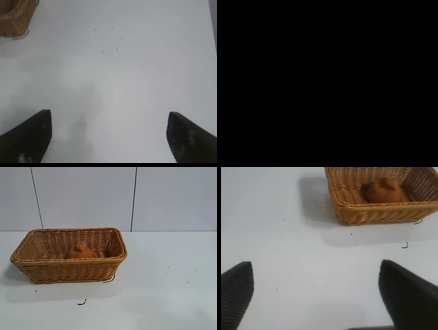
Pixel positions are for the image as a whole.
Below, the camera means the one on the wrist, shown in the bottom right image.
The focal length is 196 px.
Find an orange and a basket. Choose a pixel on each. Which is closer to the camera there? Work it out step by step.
Orange: pixel (383, 190), depth ≈ 47.4 cm
Basket: pixel (377, 211), depth ≈ 41.5 cm
Depths: 41.5 < 47.4
Closer to the camera: basket
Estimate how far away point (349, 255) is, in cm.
42.5
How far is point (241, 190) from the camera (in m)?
0.532
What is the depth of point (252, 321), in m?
0.333
